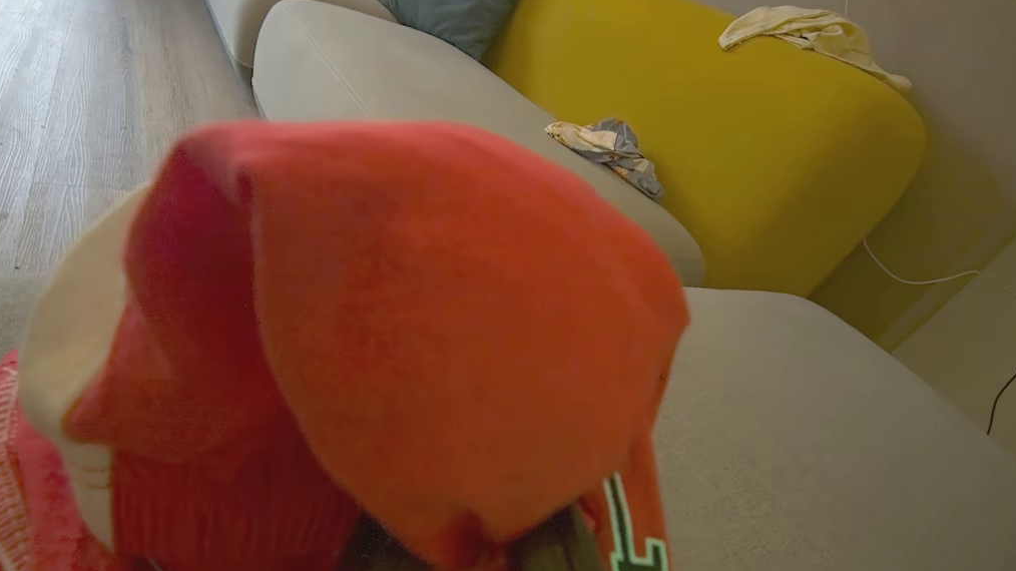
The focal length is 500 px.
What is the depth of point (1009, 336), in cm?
86.2
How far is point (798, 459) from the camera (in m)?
0.381
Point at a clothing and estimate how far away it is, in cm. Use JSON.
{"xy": [816, 29], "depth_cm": 81.7}
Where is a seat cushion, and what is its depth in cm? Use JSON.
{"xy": [344, 67], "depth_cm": 84.9}
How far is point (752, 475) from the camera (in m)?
0.343
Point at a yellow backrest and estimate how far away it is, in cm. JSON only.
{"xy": [781, 137], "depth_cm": 76.8}
